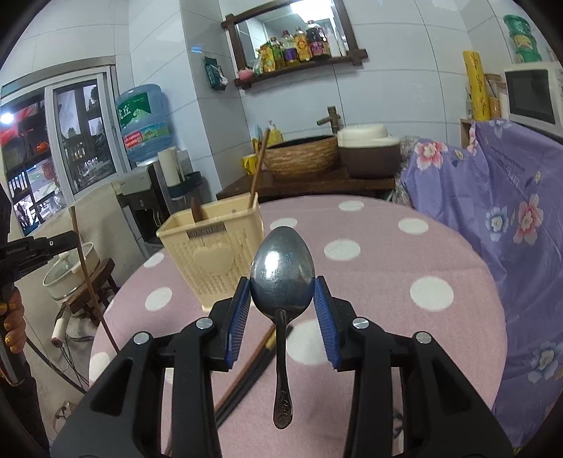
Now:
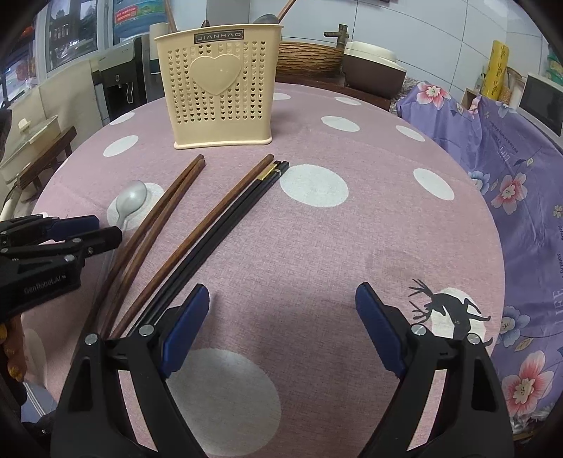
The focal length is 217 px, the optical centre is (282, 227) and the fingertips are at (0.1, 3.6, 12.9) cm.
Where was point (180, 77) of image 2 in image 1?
[189, 263]
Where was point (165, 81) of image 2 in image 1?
[179, 267]
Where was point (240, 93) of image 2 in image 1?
[241, 271]
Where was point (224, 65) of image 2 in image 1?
[219, 253]
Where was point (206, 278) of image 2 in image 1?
[237, 422]
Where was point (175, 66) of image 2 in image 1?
[182, 256]
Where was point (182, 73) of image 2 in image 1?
[189, 260]
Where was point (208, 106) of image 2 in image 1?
[219, 282]
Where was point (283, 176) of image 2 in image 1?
[288, 339]
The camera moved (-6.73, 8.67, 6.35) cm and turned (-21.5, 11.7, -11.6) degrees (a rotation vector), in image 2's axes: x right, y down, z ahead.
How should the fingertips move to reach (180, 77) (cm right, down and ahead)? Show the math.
Match in image 1: (189, 263)
Lens distortion: too large to triangulate
Estimated depth ≈ 17.9 cm
Right of the camera ≈ -11.4 cm
Down from the camera ≈ -16.7 cm
From the fingertips = (right, down, depth) - fingertips = (-11.4, -16.7, 17.9) - (0.1, 3.6, 12.9) = (-11.5, -20.3, 5.0) cm
Between the fingers? no
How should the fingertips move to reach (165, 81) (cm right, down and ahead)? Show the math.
Match in image 1: (179, 267)
Lens distortion: too large to triangulate
Estimated depth ≈ 17.9 cm
Right of the camera ≈ -13.3 cm
Down from the camera ≈ -16.7 cm
From the fingertips = (right, down, depth) - fingertips = (-13.3, -16.7, 17.9) - (0.1, 3.6, 12.9) = (-13.4, -20.3, 5.0) cm
Between the fingers? no
